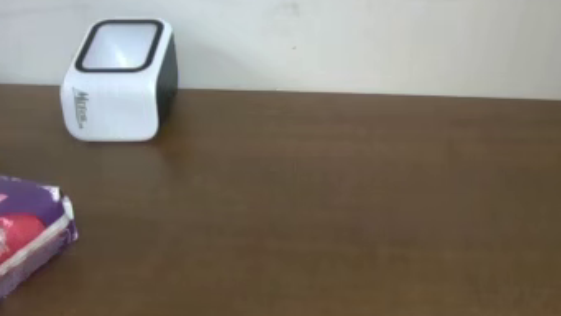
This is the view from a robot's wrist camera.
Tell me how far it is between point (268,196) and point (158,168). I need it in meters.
About 0.114m.
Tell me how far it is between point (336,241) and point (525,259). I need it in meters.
About 0.135m.
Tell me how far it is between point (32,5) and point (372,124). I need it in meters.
About 0.407m.
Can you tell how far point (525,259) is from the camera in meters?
About 0.358m.
